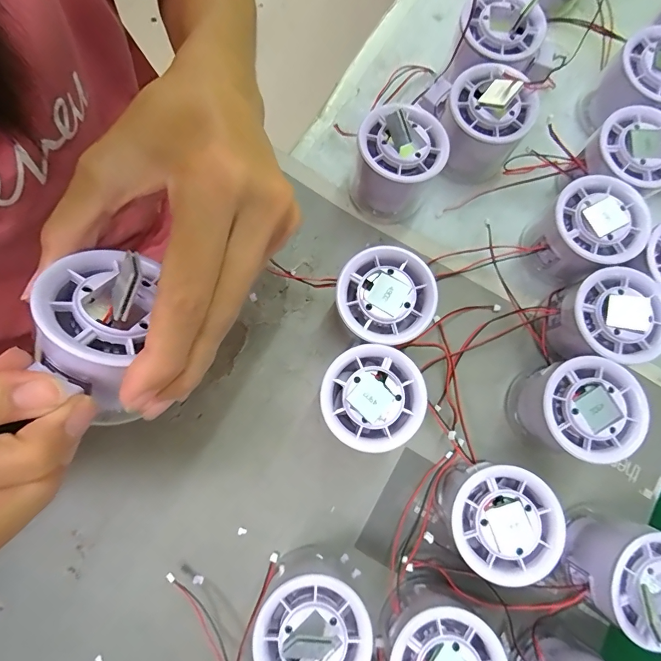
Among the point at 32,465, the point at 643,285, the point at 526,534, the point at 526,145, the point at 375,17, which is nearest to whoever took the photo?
the point at 32,465

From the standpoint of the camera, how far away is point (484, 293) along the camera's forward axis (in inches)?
11.44

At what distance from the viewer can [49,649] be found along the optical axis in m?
0.238

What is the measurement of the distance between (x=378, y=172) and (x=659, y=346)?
0.630 feet

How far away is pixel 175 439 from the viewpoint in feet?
0.859

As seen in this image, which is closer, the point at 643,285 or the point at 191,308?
the point at 191,308

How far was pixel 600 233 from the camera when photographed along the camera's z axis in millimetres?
247

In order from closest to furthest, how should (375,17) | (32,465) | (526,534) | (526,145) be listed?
(32,465)
(526,534)
(526,145)
(375,17)

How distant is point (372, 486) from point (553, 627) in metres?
0.144

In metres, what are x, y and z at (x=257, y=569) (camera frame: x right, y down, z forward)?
(-0.045, 0.148, 0.251)

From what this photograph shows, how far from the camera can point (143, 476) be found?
0.255 metres

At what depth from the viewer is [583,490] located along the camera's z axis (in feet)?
0.878

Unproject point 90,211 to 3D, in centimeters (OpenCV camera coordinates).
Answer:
(-9.3, -4.6, 15.7)

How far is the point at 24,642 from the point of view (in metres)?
0.239

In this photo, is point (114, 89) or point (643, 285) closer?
point (643, 285)

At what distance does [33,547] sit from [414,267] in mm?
286

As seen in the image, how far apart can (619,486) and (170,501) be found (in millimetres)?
295

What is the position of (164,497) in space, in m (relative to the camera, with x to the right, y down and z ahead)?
(-0.104, 0.105, 0.253)

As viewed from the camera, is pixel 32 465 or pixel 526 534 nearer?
pixel 32 465

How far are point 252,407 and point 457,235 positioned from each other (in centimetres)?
19.0

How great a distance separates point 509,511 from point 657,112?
0.270 meters

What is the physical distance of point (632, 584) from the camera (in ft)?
0.691

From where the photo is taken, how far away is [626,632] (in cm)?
20.8
